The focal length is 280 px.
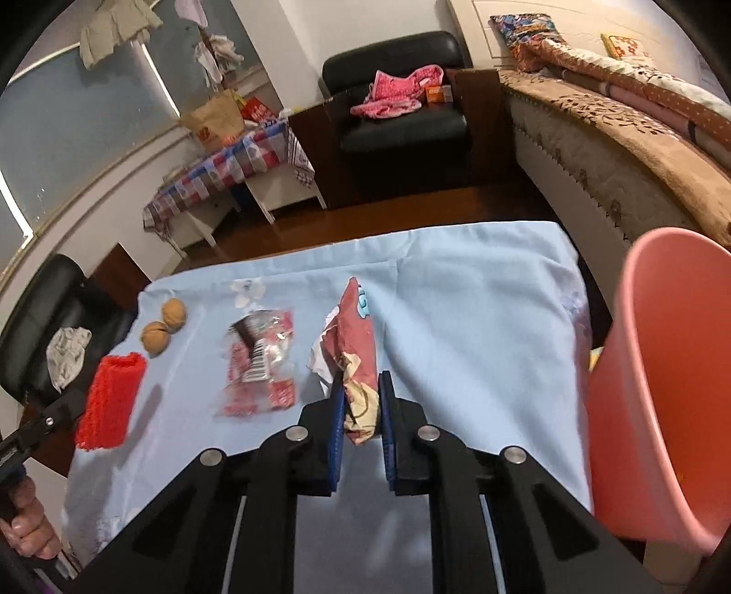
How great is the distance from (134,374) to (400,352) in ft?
0.634

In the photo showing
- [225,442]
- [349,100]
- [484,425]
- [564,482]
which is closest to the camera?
[564,482]

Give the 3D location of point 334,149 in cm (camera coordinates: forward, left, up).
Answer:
(106.5, 12.5, 69.0)

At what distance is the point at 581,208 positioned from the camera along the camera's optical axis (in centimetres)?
52.8

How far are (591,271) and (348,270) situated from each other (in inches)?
26.76

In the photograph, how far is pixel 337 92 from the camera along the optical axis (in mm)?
1239

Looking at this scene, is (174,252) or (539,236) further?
(174,252)

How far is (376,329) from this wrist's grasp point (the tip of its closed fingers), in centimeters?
5.8

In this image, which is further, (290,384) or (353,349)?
(290,384)

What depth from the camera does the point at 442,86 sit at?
0.995 m

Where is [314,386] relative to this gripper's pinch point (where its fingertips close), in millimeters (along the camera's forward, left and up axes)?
(44, 33, -12)

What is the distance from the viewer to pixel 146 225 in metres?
1.466

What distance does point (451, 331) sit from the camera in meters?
0.161

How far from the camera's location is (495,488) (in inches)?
2.43

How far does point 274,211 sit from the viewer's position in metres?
1.562

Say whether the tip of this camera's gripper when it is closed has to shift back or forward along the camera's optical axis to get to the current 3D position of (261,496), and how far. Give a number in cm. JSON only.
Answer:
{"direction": "back", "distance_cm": 7.6}

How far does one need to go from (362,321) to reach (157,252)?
2.112 meters

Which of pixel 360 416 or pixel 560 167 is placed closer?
pixel 360 416

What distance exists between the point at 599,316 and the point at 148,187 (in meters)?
2.484

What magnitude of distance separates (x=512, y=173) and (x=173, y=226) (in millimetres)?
2055

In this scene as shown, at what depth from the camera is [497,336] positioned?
0.146m

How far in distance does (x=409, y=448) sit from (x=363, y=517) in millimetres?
74

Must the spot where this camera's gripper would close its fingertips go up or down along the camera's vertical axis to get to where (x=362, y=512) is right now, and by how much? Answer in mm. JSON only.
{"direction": "down", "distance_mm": 65}

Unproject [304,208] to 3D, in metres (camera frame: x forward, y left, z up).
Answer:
(1.493, 0.336, 0.577)

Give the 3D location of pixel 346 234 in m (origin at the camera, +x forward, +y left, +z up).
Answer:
(1.173, 0.071, 0.323)

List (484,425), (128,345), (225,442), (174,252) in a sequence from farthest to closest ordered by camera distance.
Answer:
1. (174,252)
2. (128,345)
3. (225,442)
4. (484,425)

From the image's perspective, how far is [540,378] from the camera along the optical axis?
0.121 meters
